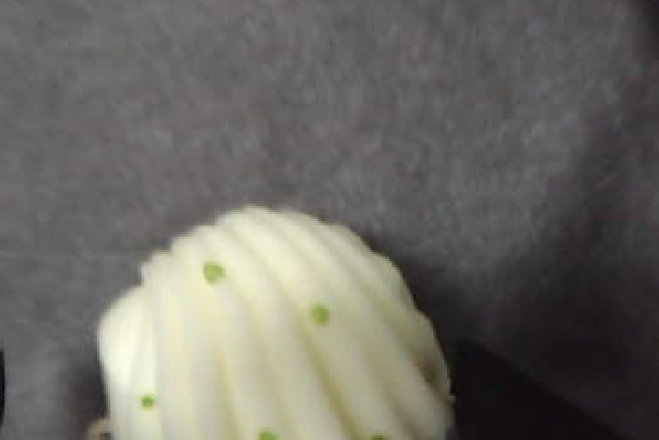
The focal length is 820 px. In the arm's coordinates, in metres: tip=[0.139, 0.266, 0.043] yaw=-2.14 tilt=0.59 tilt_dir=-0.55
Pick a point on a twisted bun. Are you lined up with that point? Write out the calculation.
Twisted bun: pixel (269, 424)
Where the gripper would land: (234, 372)
Error right in the image: about 0.005 m
Error up in the image: about -0.006 m
Image right, in the arm's axes = (cos(yaw), sin(yaw)) = (cos(-2.14), sin(-2.14)) = (-0.539, -0.842)
Image up, in the arm's axes = (-sin(yaw), cos(yaw)) = (0.842, -0.539)
Move = error right * image right + error up * image up = 0.005 * (-0.539, -0.842) + (-0.006) * (0.842, -0.539) = (-0.008, -0.001) m
New position = tip + move = (0.139, 0.266) + (-0.008, -0.001) = (0.131, 0.265) m
Distance to move = sqrt((-0.008)^2 + (-0.001)^2) = 0.008 m
Lined up (within 0.02 m)? 0.008 < 0.02, so yes
